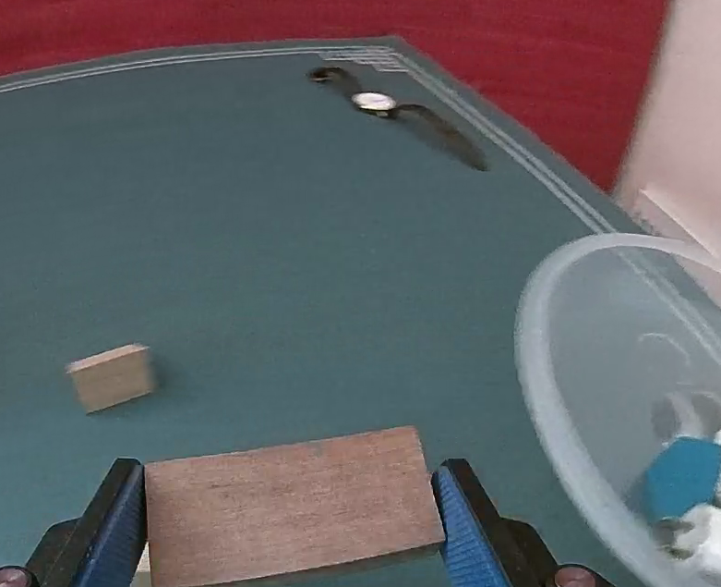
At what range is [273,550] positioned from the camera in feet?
0.328

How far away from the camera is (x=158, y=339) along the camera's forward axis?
237 mm

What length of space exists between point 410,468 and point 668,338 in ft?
0.795

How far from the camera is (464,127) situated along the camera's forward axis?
17.48 inches

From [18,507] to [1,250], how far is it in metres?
0.156

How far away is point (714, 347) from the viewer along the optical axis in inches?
11.60

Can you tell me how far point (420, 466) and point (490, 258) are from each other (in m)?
0.221

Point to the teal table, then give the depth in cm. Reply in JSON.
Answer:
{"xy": [199, 244], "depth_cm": 28.8}

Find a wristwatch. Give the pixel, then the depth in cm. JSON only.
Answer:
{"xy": [390, 110], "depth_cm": 42.8}

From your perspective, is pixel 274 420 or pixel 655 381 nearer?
pixel 274 420

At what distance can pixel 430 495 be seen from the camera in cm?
11.1

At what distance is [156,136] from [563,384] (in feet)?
0.980

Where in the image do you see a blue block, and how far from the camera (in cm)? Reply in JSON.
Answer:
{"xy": [685, 475], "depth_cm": 20.6}

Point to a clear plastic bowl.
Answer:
[560,355]

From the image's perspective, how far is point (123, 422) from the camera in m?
0.203

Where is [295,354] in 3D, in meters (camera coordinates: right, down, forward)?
(-0.028, 0.026, 0.244)

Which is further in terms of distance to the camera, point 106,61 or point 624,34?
point 624,34

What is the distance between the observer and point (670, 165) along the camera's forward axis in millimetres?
857

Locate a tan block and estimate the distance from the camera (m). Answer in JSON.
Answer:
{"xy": [112, 378], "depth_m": 0.198}

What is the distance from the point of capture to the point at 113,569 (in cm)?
8.4

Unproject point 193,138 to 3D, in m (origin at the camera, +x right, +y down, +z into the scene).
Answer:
(-0.112, -0.107, 0.370)

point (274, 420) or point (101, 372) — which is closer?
point (101, 372)

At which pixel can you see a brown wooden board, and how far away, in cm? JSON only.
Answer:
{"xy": [287, 507], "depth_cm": 10.5}
